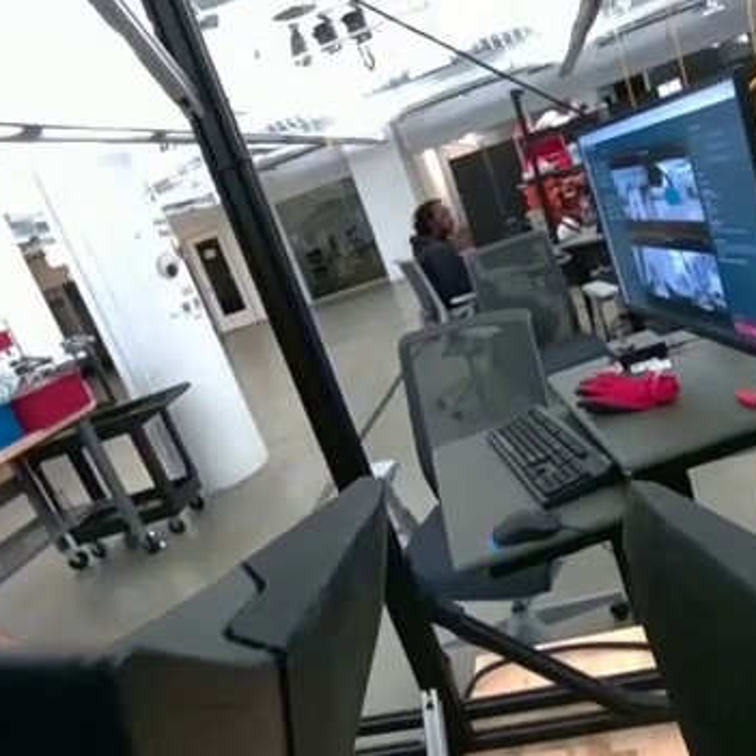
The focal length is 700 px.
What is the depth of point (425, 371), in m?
2.194
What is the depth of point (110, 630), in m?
3.496
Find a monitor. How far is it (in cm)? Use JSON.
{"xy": [673, 158], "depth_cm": 112.7}
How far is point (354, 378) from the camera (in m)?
5.261
